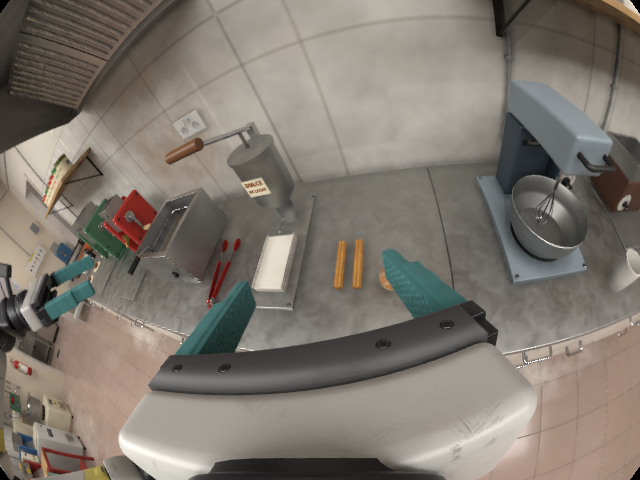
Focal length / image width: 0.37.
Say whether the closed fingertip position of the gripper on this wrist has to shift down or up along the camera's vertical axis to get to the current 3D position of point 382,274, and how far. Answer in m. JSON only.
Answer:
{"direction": "down", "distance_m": 0.052}

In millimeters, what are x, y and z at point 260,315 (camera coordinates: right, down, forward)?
(-172, 218, 645)

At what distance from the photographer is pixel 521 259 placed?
1.488 feet

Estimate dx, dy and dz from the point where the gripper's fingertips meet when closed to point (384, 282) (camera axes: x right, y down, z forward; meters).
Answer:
(0.158, 0.071, 0.365)

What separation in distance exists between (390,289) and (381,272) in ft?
0.158

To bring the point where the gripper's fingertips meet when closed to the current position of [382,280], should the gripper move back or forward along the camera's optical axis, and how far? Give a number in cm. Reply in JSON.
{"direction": "forward", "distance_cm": 37.0}

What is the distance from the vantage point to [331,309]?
591 millimetres

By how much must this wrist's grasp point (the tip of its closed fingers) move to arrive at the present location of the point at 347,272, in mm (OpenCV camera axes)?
(78, 57, 458)

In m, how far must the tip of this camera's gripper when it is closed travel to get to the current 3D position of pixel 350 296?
0.436

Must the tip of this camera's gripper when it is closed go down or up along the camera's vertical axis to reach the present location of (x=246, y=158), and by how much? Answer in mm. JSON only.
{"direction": "up", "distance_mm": 244}

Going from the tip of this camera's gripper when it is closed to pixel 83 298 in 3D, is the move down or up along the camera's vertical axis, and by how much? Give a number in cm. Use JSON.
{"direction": "down", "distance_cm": 5.8}

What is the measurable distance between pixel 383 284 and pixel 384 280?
0.037ft

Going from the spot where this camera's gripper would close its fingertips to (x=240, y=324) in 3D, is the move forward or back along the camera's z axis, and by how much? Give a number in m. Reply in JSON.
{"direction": "back", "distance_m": 0.037}

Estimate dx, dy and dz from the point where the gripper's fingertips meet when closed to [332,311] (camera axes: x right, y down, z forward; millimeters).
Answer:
(35, 152, 404)

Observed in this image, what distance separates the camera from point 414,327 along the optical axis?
6.6 cm

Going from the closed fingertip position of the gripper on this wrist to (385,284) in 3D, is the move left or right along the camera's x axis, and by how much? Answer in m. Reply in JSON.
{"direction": "right", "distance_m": 0.160}

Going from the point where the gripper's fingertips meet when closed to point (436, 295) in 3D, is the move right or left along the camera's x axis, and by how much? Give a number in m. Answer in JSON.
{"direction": "right", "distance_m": 0.055}

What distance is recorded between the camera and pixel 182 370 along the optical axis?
0.209 feet

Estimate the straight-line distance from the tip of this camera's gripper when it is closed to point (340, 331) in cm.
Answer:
41.6
